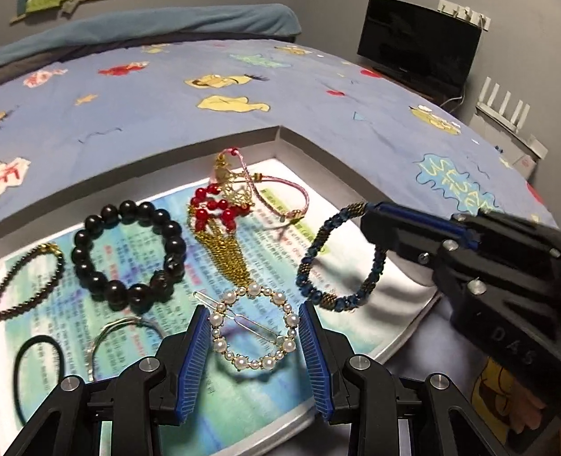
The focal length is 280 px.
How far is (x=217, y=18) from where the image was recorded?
0.828m

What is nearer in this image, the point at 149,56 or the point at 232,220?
the point at 232,220

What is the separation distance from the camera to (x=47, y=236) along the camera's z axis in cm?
15.0

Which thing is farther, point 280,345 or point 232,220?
point 232,220

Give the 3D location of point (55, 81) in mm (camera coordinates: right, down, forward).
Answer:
(-531, -373, 428)

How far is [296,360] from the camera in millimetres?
126

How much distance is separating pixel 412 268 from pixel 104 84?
0.582 metres

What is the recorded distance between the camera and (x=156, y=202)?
0.630 ft

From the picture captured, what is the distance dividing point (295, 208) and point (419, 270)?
4.03 inches

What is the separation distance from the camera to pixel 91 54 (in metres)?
0.653

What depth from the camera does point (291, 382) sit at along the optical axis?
118mm

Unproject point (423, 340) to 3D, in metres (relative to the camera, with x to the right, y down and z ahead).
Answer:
(0.088, 0.066, 0.140)

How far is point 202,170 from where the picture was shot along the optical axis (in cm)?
21.4

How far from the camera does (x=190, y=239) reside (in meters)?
0.175

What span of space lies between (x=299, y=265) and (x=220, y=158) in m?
0.104

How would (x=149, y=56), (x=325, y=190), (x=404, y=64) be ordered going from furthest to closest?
(x=404, y=64)
(x=149, y=56)
(x=325, y=190)

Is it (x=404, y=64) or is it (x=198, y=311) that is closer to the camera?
(x=198, y=311)

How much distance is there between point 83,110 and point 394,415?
0.477 metres

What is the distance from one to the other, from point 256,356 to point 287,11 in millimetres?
1310

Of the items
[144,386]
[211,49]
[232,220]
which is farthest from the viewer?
[211,49]

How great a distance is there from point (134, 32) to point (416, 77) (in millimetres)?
1339

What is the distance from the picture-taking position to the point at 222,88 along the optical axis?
0.409m

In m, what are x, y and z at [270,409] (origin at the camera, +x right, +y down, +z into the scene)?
(-0.003, 0.082, 0.106)
